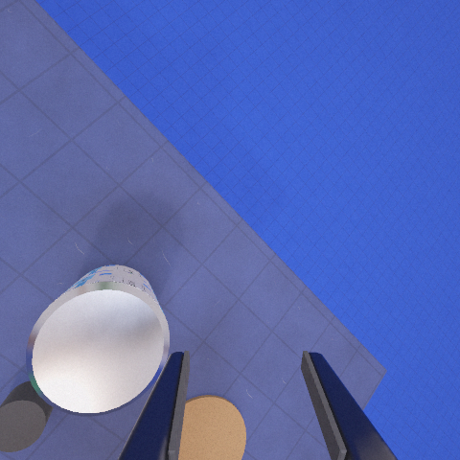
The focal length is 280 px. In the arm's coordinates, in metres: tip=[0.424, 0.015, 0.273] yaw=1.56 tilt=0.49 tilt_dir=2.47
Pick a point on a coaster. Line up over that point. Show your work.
Coaster: pixel (212, 430)
Spot straight below the gripper: (172, 283)
Gap right in the image ≈ 0.042 m
Gap up in the image ≈ -0.149 m
Image right, in the arm's axes = (cos(yaw), sin(yaw)) = (cos(1.56), sin(1.56)) = (0.011, 1.000)
Image up, in the arm's axes = (-sin(yaw), cos(yaw)) = (-1.000, 0.011)
Move = gap right × image right + gap up × image up = 0.042 × (0.011, 1.000) + (-0.149) × (-1.000, 0.011) = (0.149, 0.040) m
Target = tip + move = (0.424, 0.015) + (0.149, 0.040) = (0.573, 0.055) m
Distance to move = √(0.149² + 0.040²) = 0.154 m
Lined up already (within 0.02 m)? 0.154 ≥ 0.02, so no
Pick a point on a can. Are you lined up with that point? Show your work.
Can: pixel (99, 343)
Spot straight below the gripper: (172, 283)
Gap right in the image ≈ -0.056 m
Gap up in the image ≈ -0.014 m
Image right, in the arm's axes = (cos(yaw), sin(yaw)) = (cos(1.56), sin(1.56)) = (0.011, 1.000)
Image up, in the arm's axes = (-sin(yaw), cos(yaw)) = (-1.000, 0.011)
Move = gap right × image right + gap up × image up = -0.056 × (0.011, 1.000) + (-0.014) × (-1.000, 0.011) = (0.013, -0.056) m
Target = tip + move = (0.424, 0.015) + (0.013, -0.056) = (0.437, -0.041) m
Distance to move = √(0.013² + (-0.056)²) = 0.057 m
Lined up (within 0.02 m)? 0.057 ≥ 0.02, so no
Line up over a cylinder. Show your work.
Cylinder: pixel (18, 420)
Spot straight below the gripper: (172, 283)
Gap right in the image ≈ -0.116 m
Gap up in the image ≈ -0.090 m
Image right, in the arm's axes = (cos(yaw), sin(yaw)) = (cos(1.56), sin(1.56)) = (0.011, 1.000)
Image up, in the arm's axes = (-sin(yaw), cos(yaw)) = (-1.000, 0.011)
Move = gap right × image right + gap up × image up = -0.116 × (0.011, 1.000) + (-0.090) × (-1.000, 0.011) = (0.089, -0.117) m
Target = tip + move = (0.424, 0.015) + (0.089, -0.117) = (0.513, -0.102) m
Distance to move = √(0.089² + (-0.117)²) = 0.147 m
Lined up already (within 0.02 m)? 0.147 ≥ 0.02, so no
